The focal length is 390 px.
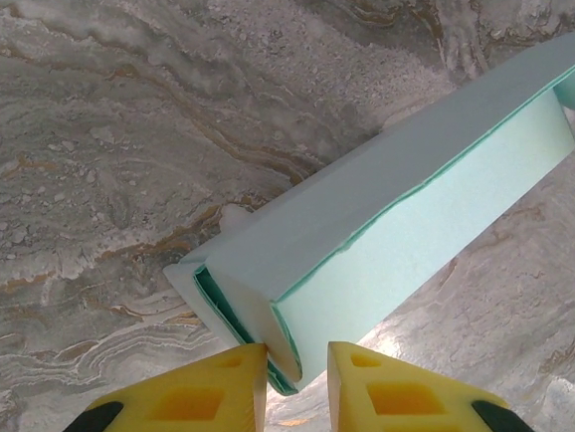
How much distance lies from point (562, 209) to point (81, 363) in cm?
35.0

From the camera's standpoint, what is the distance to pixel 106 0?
0.190 meters

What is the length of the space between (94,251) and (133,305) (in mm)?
31

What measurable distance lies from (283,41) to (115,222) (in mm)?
137

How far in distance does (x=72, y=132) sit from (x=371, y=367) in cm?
17.0

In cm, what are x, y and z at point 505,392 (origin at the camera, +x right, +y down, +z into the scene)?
(15.4, 12.4, 27.0)

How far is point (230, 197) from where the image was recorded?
0.206 metres

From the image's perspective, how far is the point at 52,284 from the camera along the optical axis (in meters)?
0.171

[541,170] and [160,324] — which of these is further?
[160,324]

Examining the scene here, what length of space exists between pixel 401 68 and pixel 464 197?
0.167 metres

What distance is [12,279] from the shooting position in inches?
6.52

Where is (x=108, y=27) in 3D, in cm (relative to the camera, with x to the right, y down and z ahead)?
(-8.7, -9.2, 18.9)

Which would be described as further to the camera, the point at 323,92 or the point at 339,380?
the point at 323,92

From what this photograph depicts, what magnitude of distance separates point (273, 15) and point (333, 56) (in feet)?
0.141

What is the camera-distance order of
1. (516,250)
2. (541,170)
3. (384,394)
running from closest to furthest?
1. (384,394)
2. (541,170)
3. (516,250)

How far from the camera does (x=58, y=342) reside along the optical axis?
17.0 centimetres

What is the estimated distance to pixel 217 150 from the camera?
0.673ft

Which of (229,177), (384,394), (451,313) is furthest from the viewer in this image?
(451,313)

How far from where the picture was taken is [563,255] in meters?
0.306

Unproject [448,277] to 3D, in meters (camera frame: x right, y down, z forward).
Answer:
(0.107, 0.041, 0.258)

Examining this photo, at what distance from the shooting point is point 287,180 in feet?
0.719

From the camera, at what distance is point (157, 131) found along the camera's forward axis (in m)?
0.194
